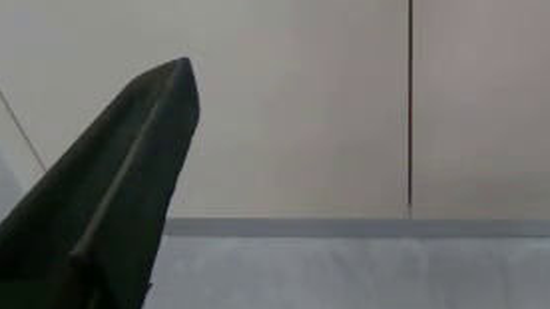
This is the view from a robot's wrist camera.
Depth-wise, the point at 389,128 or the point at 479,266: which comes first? The point at 389,128.
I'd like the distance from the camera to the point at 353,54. About 558 millimetres.
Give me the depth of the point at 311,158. About 664 millimetres.
